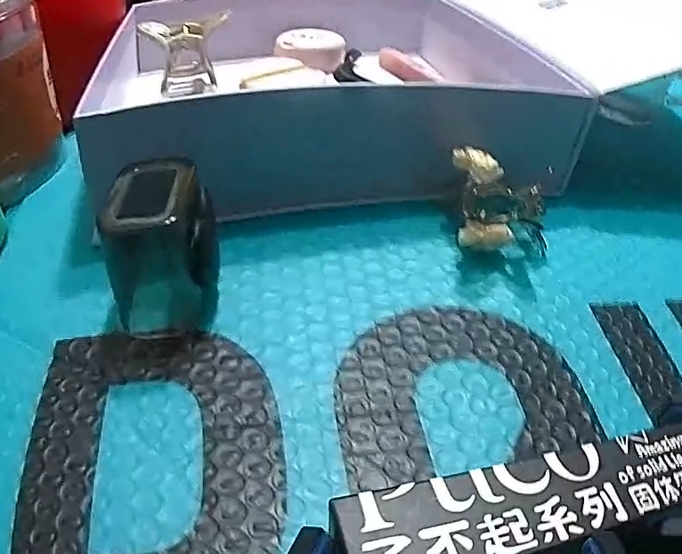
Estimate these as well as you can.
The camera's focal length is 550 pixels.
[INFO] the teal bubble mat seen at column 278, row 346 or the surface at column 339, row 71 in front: teal bubble mat seen at column 278, row 346
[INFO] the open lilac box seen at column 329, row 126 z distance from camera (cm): 21.3
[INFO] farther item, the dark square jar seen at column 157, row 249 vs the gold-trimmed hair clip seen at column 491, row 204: gold-trimmed hair clip
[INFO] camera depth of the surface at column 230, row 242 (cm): 21.8
